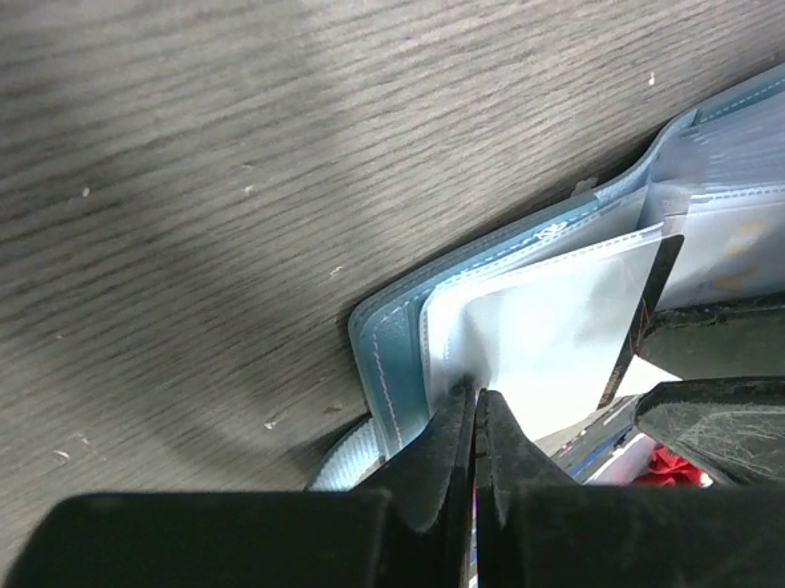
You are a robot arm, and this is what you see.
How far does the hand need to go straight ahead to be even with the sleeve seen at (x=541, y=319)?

0.6 centimeters

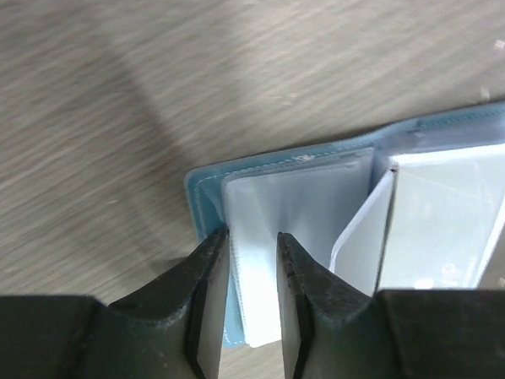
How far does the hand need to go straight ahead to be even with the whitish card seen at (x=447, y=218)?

1.1 centimeters

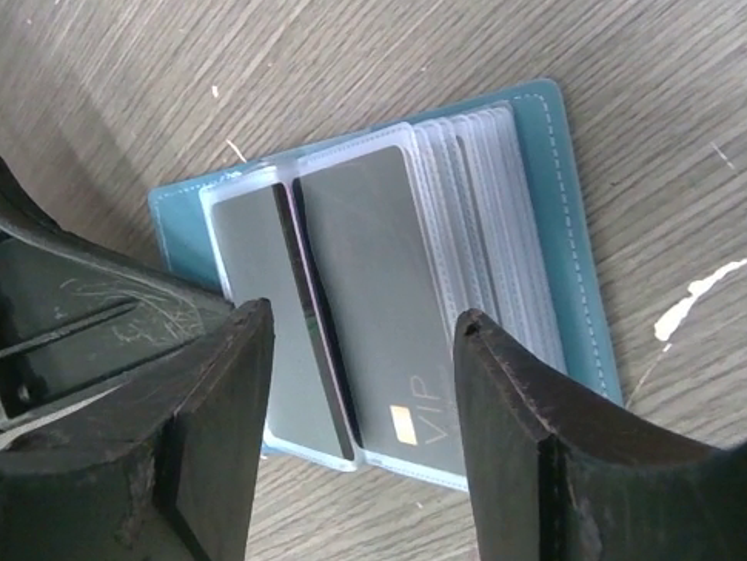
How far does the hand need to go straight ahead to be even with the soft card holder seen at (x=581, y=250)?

2.8 centimeters

